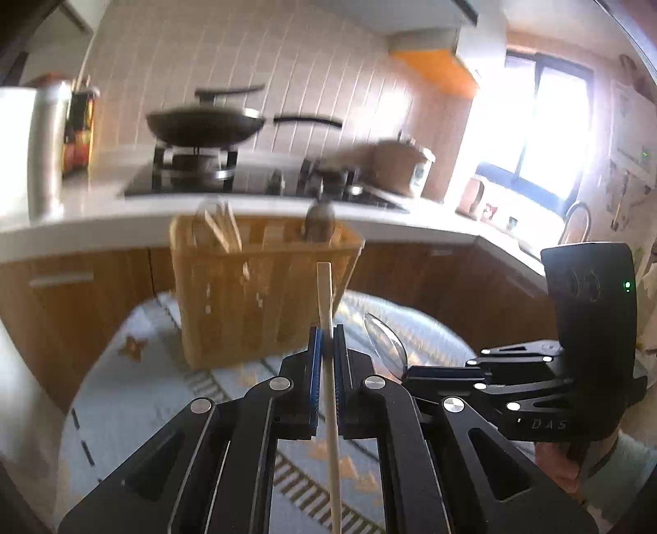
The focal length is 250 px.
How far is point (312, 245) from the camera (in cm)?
22.5
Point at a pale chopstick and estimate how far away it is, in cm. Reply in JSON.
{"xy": [327, 296], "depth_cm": 13.0}
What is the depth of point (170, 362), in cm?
22.7
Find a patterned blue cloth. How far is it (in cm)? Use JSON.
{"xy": [136, 370], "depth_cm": 19.9}
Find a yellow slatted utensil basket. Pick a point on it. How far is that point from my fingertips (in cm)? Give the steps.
Where the fingertips would meet: pixel (327, 338), depth ~ 13.1 cm
Yellow slatted utensil basket: pixel (246, 304), depth ~ 22.2 cm
Forward = object depth - fingertip depth = 22.2 - 13.1 = 9.1 cm
Right of the fingertips ~ -7.4 cm
Down from the fingertips ~ -0.5 cm
Straight-line distance = sqrt(forward**2 + right**2 + down**2) = sqrt(9.1**2 + (-7.4)**2 + (-0.5)**2) = 11.7 cm
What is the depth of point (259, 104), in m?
0.75
